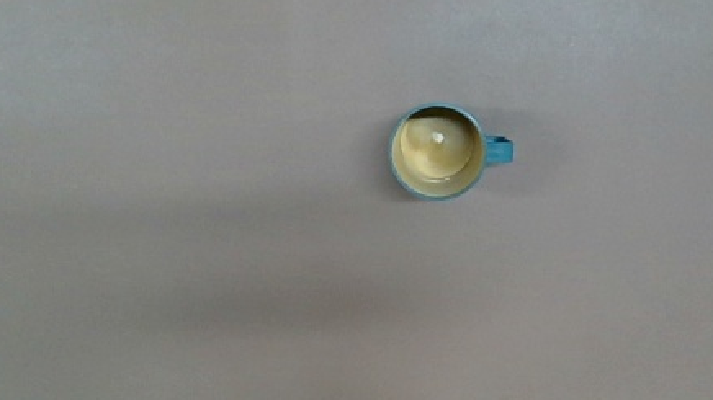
Let me know whether the cup exceeds 8 inches in width.
=> no
Now find how far the cup near (x=440, y=149) is from the handle near (x=497, y=147). Answer in a sentence.
=> That's roughly 2.3 inches.
